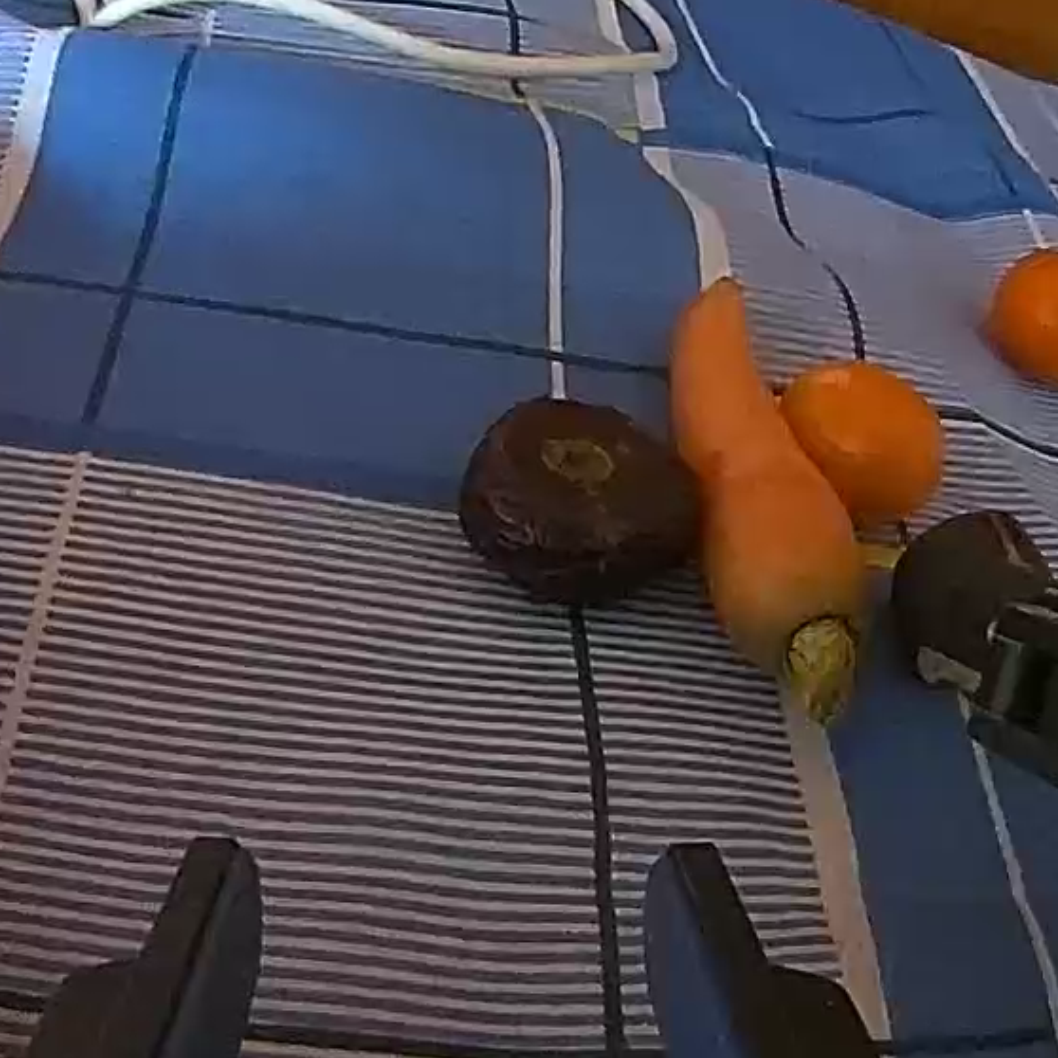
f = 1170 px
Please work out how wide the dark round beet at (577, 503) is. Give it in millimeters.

It measures about 40 millimeters.

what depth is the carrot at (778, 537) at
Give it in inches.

It's 7.9 inches away.

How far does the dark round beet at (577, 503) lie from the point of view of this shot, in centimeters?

I'd estimate 20.2 centimeters.

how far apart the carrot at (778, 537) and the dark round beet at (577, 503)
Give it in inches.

It comes to 1.4 inches.

